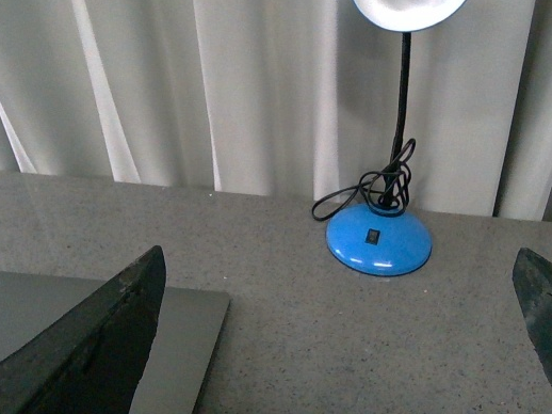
Are the jaws nearer the laptop at 184,339 or the blue desk lamp at 379,241?
A. the blue desk lamp B. the laptop
Answer: B
